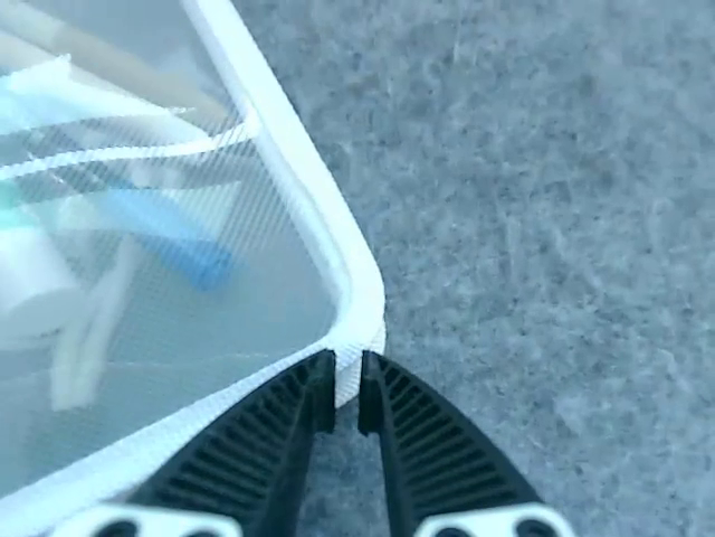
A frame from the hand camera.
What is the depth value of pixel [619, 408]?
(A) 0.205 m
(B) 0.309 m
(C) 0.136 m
C
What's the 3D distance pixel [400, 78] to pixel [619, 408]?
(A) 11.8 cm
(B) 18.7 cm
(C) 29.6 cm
A
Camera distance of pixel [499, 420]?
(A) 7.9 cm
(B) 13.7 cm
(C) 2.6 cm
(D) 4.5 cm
B
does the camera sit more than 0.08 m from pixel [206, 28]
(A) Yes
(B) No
A
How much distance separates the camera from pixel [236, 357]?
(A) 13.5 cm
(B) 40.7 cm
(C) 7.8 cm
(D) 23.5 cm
A
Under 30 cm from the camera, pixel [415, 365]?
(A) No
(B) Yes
B
